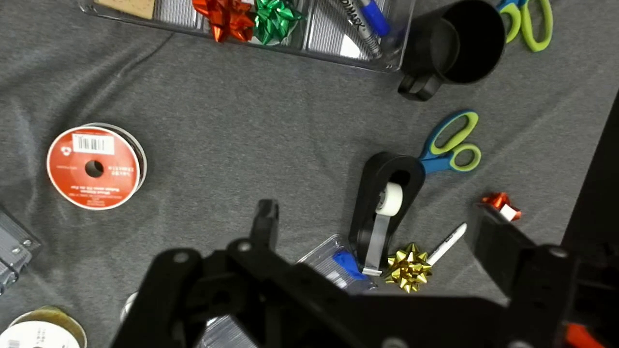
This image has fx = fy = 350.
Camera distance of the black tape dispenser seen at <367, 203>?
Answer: Approx. 44.9 centimetres
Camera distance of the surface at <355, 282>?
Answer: Approx. 53.0 centimetres
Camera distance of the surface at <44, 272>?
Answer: Approx. 45.7 centimetres
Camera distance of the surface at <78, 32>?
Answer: Approx. 38.9 centimetres
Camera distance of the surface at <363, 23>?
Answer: Approx. 40.4 centimetres
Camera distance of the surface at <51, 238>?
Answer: Approx. 44.6 centimetres
